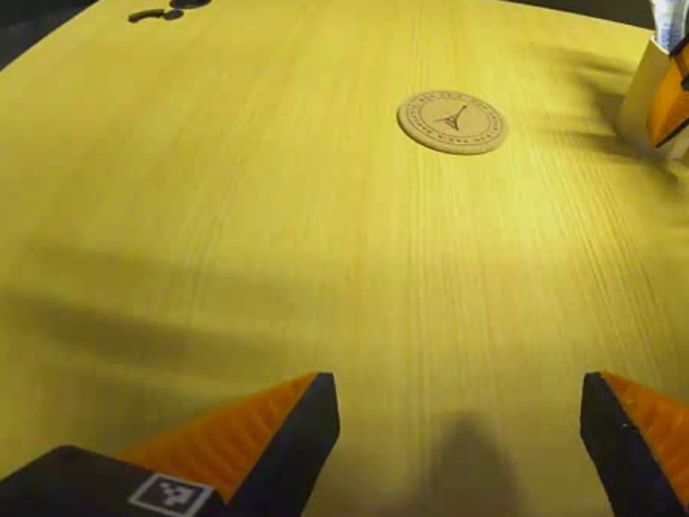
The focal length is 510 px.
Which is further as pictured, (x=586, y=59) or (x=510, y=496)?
(x=586, y=59)

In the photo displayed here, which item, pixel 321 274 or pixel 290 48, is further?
pixel 290 48

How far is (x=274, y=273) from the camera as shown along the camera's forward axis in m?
0.269

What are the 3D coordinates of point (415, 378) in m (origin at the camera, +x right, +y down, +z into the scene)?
(0.031, 0.065, 0.228)

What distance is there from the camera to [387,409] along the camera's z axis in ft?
0.715

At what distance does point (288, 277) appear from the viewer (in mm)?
268

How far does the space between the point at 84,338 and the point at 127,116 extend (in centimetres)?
21.2

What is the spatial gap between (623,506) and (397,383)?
0.452 feet

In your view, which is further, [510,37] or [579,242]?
[510,37]

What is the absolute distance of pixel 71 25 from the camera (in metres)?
0.466

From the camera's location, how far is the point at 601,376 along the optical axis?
14.1 cm

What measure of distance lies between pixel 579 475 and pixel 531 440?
0.030 meters

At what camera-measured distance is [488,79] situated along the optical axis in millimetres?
421

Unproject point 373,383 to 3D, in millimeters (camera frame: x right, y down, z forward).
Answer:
(11, 67, 227)

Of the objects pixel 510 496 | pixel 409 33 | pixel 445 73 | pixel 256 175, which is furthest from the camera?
pixel 409 33

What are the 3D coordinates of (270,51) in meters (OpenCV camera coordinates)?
(-0.080, -0.217, 0.434)

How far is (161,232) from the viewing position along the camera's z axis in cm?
28.2

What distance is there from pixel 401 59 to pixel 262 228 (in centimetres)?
26.4

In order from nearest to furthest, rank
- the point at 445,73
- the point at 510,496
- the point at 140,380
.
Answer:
1. the point at 510,496
2. the point at 140,380
3. the point at 445,73

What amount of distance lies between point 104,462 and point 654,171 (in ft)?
1.347

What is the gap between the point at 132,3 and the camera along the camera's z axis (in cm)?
50.7

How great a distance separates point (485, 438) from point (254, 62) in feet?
1.281

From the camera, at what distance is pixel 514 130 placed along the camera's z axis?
14.45 inches
